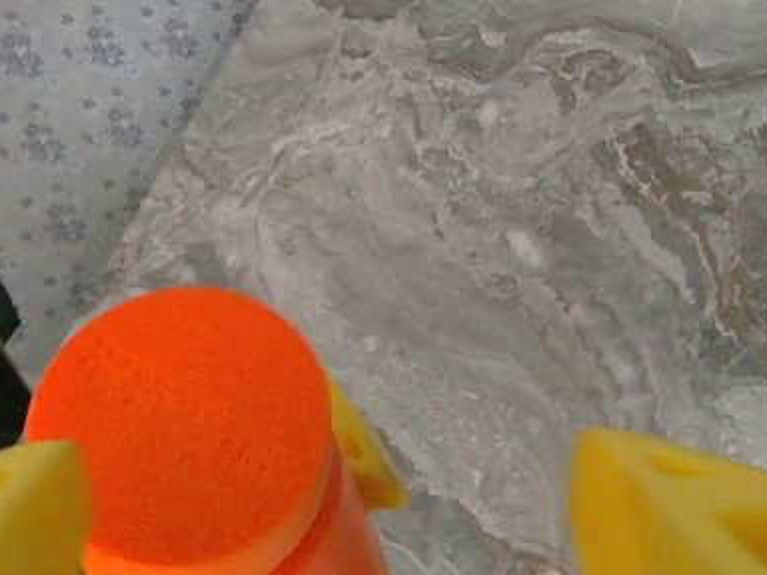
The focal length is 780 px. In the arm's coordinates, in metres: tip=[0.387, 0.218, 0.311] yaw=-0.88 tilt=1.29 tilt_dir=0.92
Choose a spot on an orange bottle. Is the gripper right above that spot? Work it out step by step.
Orange bottle: pixel (232, 540)
Where the gripper would land: below the picture
Error right in the picture ~ -0.029 m
Error up in the picture ~ 0.002 m
Picture right, in the arm's axes = (cos(yaw), sin(yaw)) = (cos(-0.88), sin(-0.88)) = (0.637, -0.771)
Picture up, in the arm's axes = (-sin(yaw), cos(yaw)) = (0.771, 0.637)
Move = error right * picture right + error up * picture up = -0.029 * (0.637, -0.771) + 0.002 * (0.771, 0.637) = (-0.017, 0.024) m
Goal = tip + move = (0.387, 0.218) + (-0.017, 0.024) = (0.370, 0.242) m
Length of the move = sqrt((-0.017)**2 + 0.024**2) = 0.029 m
Lined up (within 0.02 m)? 0.029 >= 0.02, so no
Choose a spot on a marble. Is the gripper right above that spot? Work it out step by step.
Marble: pixel (562, 180)
Where the gripper would land: below the picture
Error right in the picture ~ -0.038 m
Error up in the picture ~ 0.276 m
Picture right, in the arm's axes = (cos(yaw), sin(yaw)) = (cos(-0.88), sin(-0.88)) = (0.637, -0.771)
Picture up, in the arm's axes = (-sin(yaw), cos(yaw)) = (0.771, 0.637)
Move = error right * picture right + error up * picture up = -0.038 * (0.637, -0.771) + 0.276 * (0.771, 0.637) = (0.189, 0.205) m
Goal = tip + move = (0.387, 0.218) + (0.189, 0.205) = (0.576, 0.423) m
Length of the move = sqrt(0.189**2 + 0.205**2) = 0.279 m
Lined up (within 0.02 m)? 0.279 >= 0.02, so no
